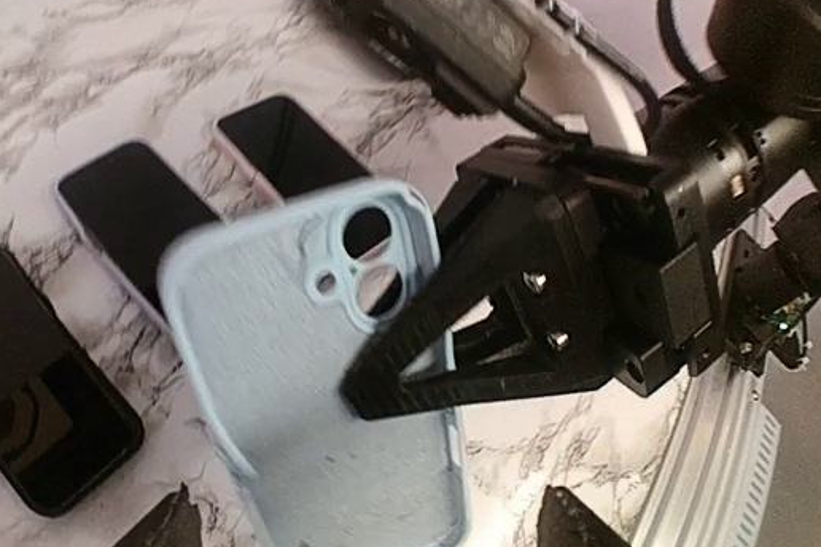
Suppose someone nudged the black phone at [27, 376] farther from the gripper. In the camera's view, would it shift left or right?
left
Would pulling the black phone at [27, 376] to the left bring it closer to the centre of the photo?
no
Does the black phone at [27, 376] fail to be farther from the lens than the pink-edged phone at [290, 153]?
yes
